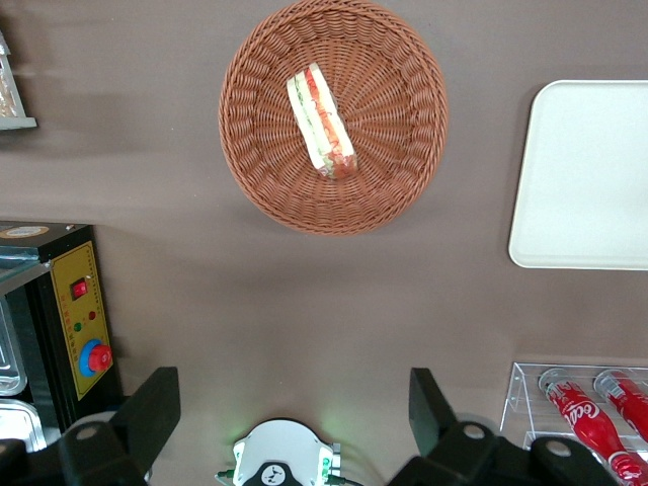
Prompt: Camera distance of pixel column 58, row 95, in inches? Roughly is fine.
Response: approx. 22 in

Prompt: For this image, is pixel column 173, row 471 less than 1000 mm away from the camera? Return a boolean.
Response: true

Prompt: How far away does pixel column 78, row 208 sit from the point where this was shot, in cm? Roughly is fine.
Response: approx. 61 cm

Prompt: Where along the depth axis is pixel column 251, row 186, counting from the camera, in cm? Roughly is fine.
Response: approx. 53 cm

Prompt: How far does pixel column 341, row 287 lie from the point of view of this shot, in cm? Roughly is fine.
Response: approx. 63 cm

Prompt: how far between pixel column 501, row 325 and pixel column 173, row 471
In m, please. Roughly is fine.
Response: approx. 0.69 m

